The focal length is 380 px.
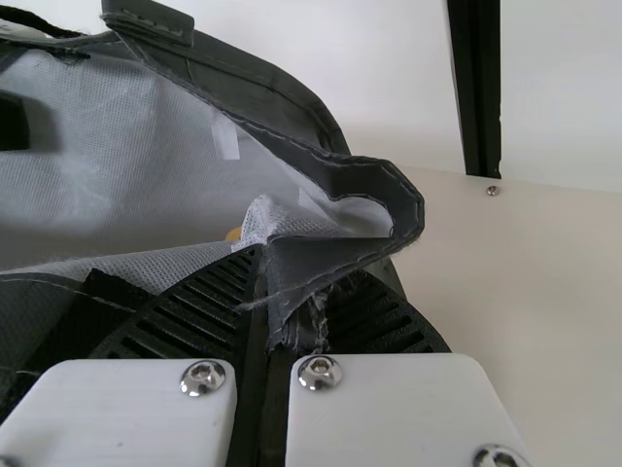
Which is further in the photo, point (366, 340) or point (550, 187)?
point (550, 187)

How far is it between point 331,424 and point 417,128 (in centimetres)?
42.2

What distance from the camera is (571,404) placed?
0.993 ft

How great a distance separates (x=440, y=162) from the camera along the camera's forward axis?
0.465 metres

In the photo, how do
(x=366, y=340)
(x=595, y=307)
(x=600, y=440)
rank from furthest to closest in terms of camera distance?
(x=595, y=307) > (x=600, y=440) > (x=366, y=340)

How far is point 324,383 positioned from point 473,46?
13.45 inches

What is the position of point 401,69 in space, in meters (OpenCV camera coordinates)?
(0.090, -0.163, 0.379)

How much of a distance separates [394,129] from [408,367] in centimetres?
42.3

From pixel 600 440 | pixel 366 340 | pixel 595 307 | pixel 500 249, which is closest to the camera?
pixel 366 340

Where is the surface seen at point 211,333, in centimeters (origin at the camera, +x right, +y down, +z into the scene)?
(-2.2, 2.2, 8.4)

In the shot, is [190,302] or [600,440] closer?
[190,302]

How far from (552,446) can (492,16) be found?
337 mm

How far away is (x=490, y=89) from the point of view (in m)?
0.347

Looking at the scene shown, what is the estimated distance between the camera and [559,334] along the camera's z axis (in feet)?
1.089

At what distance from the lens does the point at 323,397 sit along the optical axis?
0.207 ft

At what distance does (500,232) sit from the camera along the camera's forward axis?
40.3cm

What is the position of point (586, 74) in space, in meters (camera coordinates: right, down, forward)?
(0.217, -0.125, 0.298)

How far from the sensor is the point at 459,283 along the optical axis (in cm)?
39.1

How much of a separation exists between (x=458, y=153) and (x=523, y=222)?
10.4 cm

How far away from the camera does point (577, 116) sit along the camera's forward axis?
1.086 feet

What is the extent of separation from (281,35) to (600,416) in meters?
0.458

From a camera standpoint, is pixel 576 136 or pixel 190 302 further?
pixel 576 136

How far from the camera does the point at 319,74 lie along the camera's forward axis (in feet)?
1.442
